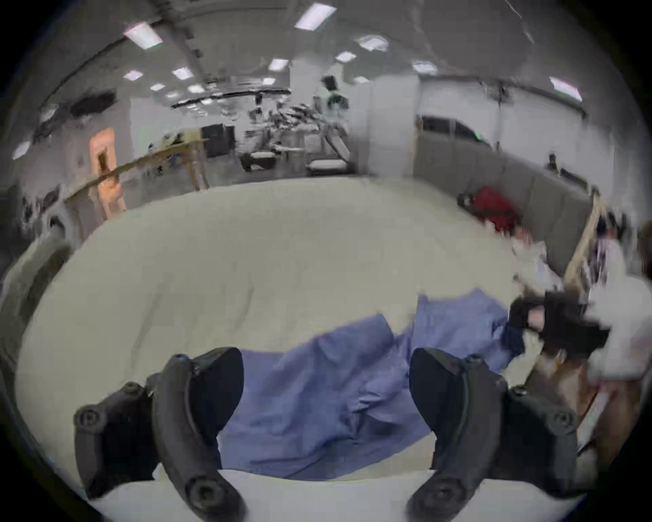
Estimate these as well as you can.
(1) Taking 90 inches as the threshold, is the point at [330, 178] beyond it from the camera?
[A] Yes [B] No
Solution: B
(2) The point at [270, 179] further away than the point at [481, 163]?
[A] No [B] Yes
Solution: B
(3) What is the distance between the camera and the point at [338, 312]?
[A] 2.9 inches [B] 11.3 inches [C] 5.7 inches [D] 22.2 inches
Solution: B
